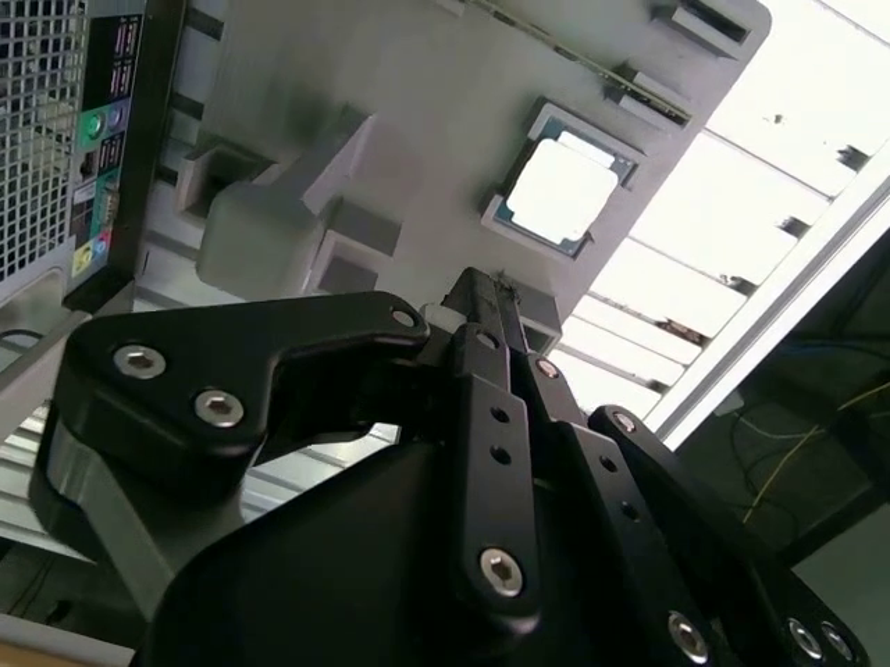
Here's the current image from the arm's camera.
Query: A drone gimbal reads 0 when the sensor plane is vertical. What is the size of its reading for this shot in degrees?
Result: 57
